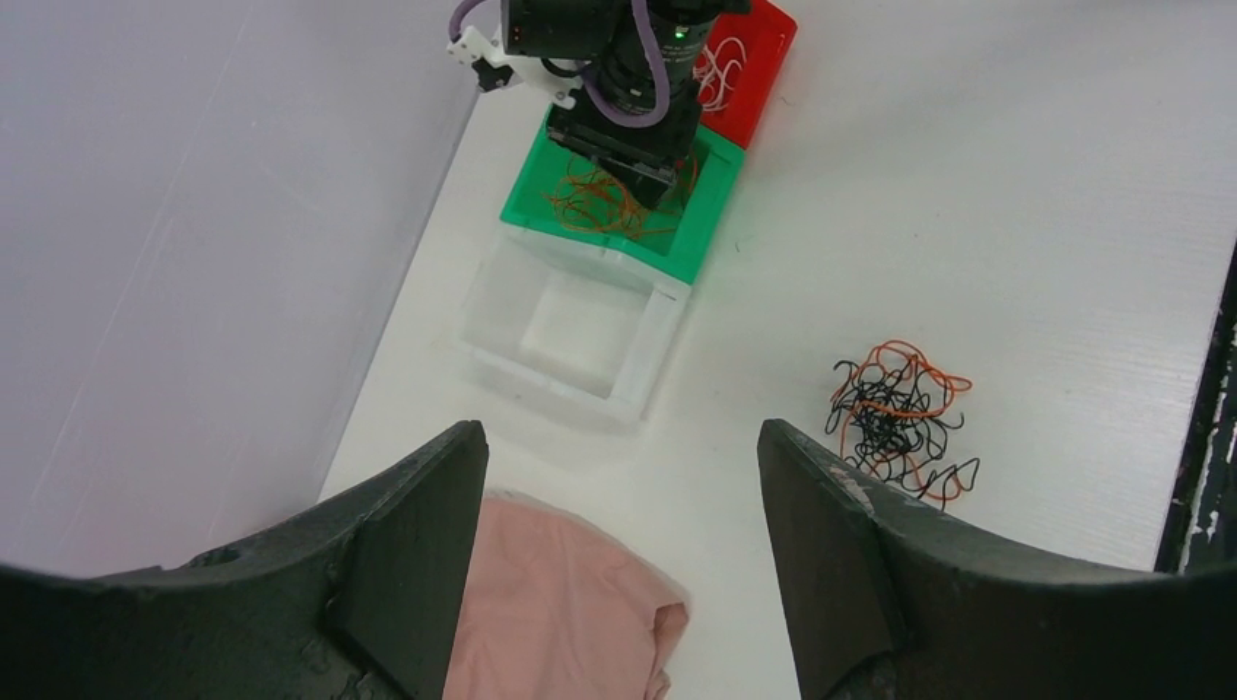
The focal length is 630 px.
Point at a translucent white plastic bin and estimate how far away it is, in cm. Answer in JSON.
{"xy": [574, 312], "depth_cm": 58.9}
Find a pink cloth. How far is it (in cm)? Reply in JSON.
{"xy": [574, 619], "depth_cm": 48.1}
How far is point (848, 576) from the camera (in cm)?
8.8
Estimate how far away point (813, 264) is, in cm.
48.9
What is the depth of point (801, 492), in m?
0.11
